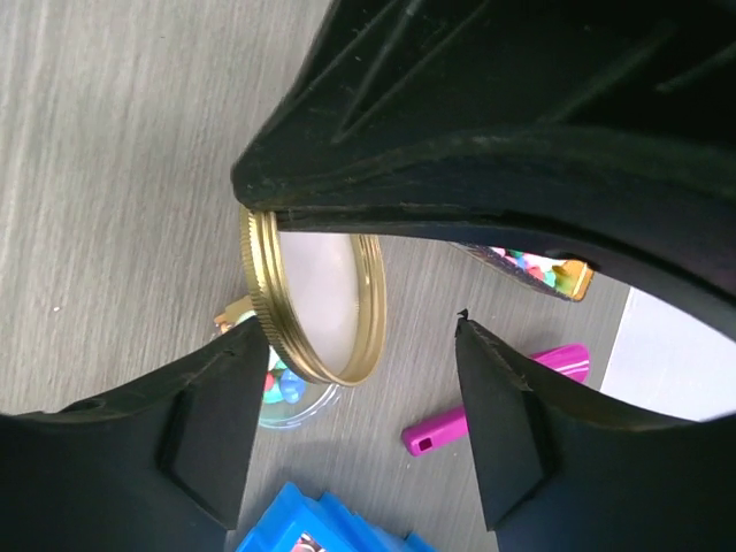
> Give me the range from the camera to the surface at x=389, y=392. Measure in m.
0.415 metres
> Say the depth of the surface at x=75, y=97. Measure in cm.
24.6 centimetres
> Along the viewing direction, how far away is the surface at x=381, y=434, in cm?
42.0 centimetres
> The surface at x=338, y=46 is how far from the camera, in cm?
9.4 centimetres
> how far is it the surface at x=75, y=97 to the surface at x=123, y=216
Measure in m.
0.069 metres
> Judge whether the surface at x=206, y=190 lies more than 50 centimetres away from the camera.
No
